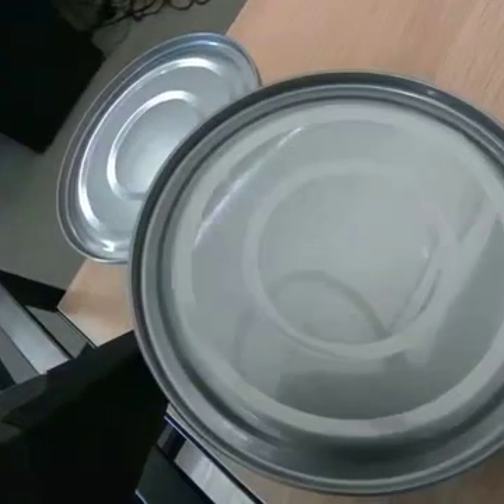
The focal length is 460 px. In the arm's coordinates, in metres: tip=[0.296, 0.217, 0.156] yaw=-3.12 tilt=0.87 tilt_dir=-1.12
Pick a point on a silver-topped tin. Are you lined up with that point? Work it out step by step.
Silver-topped tin: at (354, 266)
Spot straight below the gripper: (348, 335)
Error right in the image ≈ 0.012 m
Error up in the image ≈ 0.005 m
Image right, in the arm's axes = (cos(yaw), sin(yaw)) = (cos(-3.12), sin(-3.12)) = (-1.000, -0.022)
Image up, in the arm's axes = (-sin(yaw), cos(yaw)) = (0.022, -1.000)
Move = error right · image right + error up · image up = 0.012 · (-1.000, -0.022) + 0.005 · (0.022, -1.000) = (-0.012, -0.005) m
New position = tip + move = (0.296, 0.217) + (-0.012, -0.005) = (0.284, 0.212) m
Distance to move = √((-0.012)² + (-0.005)²) = 0.013 m
Lined up (within 0.02 m)? 0.013 < 0.02, so yes
